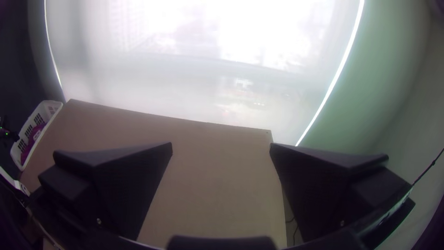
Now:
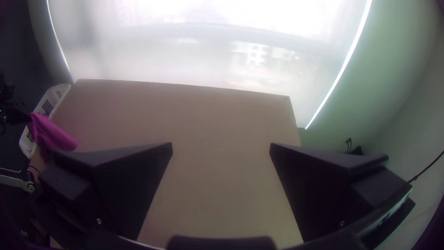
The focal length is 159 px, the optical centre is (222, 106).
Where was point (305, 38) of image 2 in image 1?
[288, 72]
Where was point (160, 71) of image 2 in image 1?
[150, 99]
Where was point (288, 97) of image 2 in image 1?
[269, 131]
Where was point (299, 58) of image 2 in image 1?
[282, 91]
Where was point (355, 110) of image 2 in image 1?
[338, 135]
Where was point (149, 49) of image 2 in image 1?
[140, 77]
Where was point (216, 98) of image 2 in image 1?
[202, 131]
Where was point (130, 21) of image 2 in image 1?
[123, 48]
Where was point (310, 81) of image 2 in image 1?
[292, 111]
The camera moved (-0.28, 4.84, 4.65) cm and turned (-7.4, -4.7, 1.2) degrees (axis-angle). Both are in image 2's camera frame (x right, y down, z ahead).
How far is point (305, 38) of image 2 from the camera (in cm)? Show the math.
In image 1: (288, 72)
Lens distortion: too large to triangulate
Estimated depth: about 57.0 cm
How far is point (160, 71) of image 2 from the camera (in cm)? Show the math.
In image 1: (150, 99)
Lens distortion: too large to triangulate
Estimated depth: about 78.8 cm
